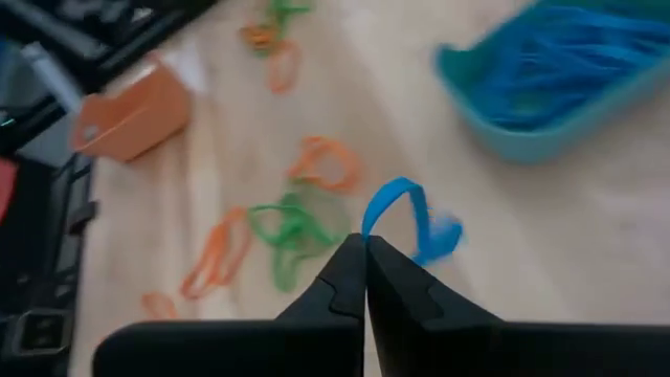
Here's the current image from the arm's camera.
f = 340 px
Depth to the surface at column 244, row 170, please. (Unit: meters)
Somewhere near 0.363 m.
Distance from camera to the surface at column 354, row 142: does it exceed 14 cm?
Yes
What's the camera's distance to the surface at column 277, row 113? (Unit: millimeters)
373 mm.
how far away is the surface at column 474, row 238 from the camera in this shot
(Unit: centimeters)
Looks like 23.7 cm.
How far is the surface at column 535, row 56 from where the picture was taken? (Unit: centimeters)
Roughly 23.5 cm from the viewpoint.
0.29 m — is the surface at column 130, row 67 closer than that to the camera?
No
